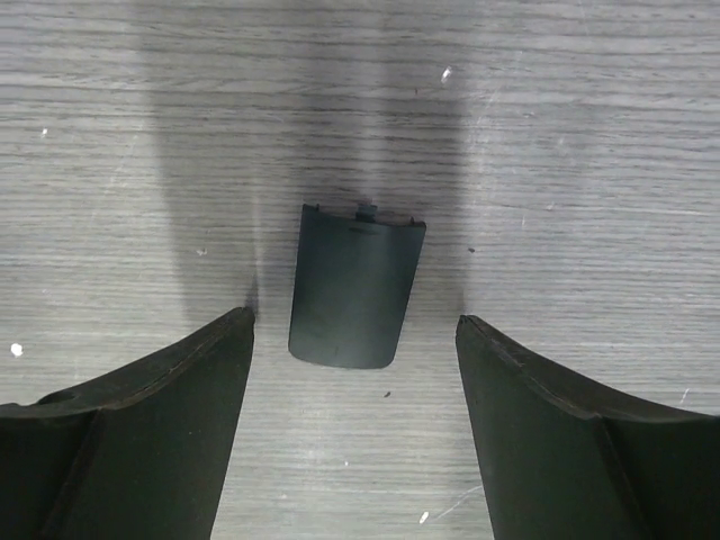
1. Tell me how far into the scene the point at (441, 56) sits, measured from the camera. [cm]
about 11.6 cm
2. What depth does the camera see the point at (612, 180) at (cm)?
about 13.4 cm
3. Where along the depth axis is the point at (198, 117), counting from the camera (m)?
about 0.122 m
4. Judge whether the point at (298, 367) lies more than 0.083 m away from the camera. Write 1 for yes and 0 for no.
1
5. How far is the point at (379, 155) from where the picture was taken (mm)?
about 128 mm
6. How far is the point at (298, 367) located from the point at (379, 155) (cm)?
about 8.3 cm
